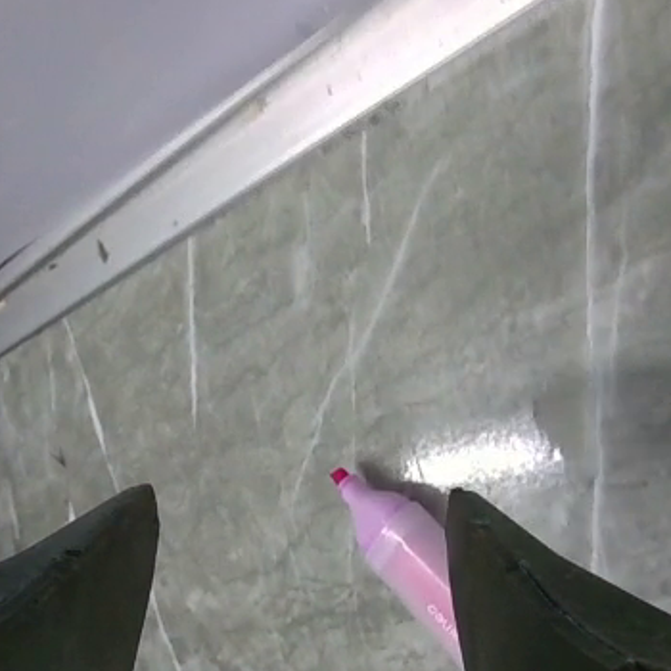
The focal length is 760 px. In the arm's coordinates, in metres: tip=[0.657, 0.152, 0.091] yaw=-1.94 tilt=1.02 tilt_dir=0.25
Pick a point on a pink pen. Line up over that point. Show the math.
Pink pen: at (401, 541)
Where the gripper would land: (478, 465)
Offset right in the picture ~ -0.014 m
Offset up in the picture ~ -0.019 m
Picture right, in the arm's axes = (cos(yaw), sin(yaw)) = (cos(-1.94), sin(-1.94)) = (-0.361, -0.933)
Picture up, in the arm's axes = (-sin(yaw), cos(yaw)) = (0.933, -0.361)
Move = offset right * picture right + offset up * picture up = -0.014 * (-0.361, -0.933) + (-0.019) * (0.933, -0.361) = (-0.013, 0.020) m
Goal = tip + move = (0.657, 0.152) + (-0.013, 0.020) = (0.644, 0.172) m
Length of the move = sqrt((-0.013)**2 + 0.020**2) = 0.024 m
Lined up already (within 0.02 m)? 0.024 >= 0.02, so no
